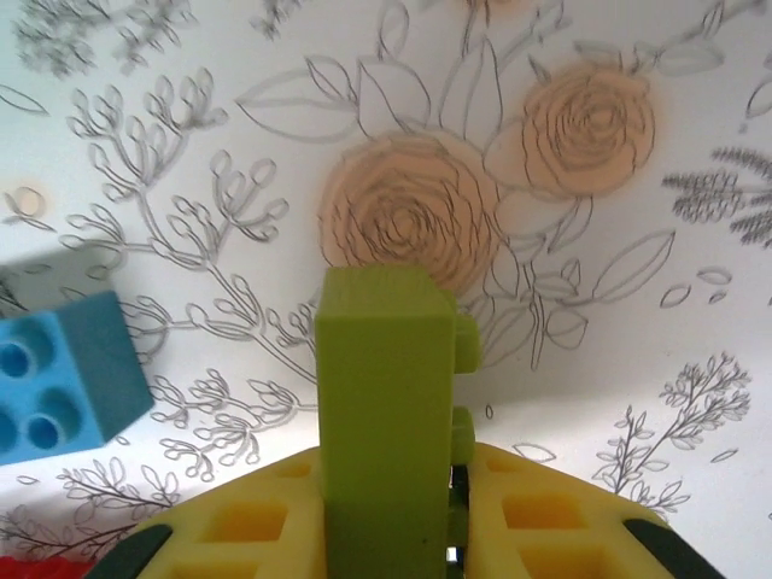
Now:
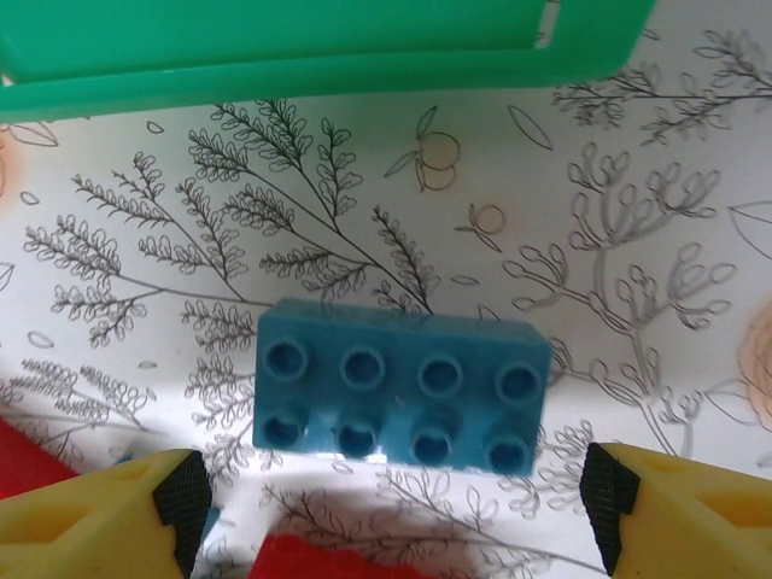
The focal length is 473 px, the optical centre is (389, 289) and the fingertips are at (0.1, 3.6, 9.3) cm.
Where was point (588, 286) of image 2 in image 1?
[145, 234]
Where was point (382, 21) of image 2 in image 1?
out of view
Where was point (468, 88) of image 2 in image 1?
out of view
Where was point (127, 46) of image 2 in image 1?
out of view
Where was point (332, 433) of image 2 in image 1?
out of view
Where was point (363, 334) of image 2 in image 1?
out of view
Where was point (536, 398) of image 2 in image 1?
[56, 367]
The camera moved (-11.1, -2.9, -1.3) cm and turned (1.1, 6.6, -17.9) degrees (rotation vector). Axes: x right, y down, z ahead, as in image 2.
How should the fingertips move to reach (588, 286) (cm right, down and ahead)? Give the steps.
In image 1: (145, 234)
Lens distortion: small
Corrected for the turn = (145, 234) rotated by (-1.1, -6.6, 17.9) degrees = (103, 154)
Parallax in x = 103 − 588 = -485 px
Pixels from centre = 103 − 389 = -286 px
Depth = (focal length × move right − pixels from centre × move ahead) / parallax = (473 × (-11.1) − (-286) × (-1.3)) / (-485) = (-5250.3 − 371.8) / (-485) = -5622.1 / (-485) = 11.6 cm
Right of the camera = (x − centre x) × depth / focal length = (588 − 389) × 11.6 / 473 = 4.9 cm
Down from the camera = (y − centre y) × depth / focal length = (286 − 289) × 11.6 / 473 = -0.1 cm
Offset = (right, down, depth) − fingertips = (4.9, -0.1, 11.6) − (0.1, 3.6, 9.3) = (4.8, -3.7, 2.3) cm
Between the fingers? no
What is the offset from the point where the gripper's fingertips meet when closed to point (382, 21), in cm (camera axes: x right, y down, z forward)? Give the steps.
In image 1: out of view, so can't triangulate
Depth by eye ≈ 7.3 cm
Right of the camera = (x − centre x) × depth / focal length = (382 − 389) × 7.3 / 473 = -0.1 cm
Down from the camera = (y − centre y) × depth / focal length = (21 − 289) × 7.3 / 473 = -4.1 cm
Offset = (right, down, depth) − fingertips = (-0.1, -4.1, 7.3) − (0.1, 3.6, 9.3) = (-0.2, -7.7, -2.0) cm
Between the fingers? no
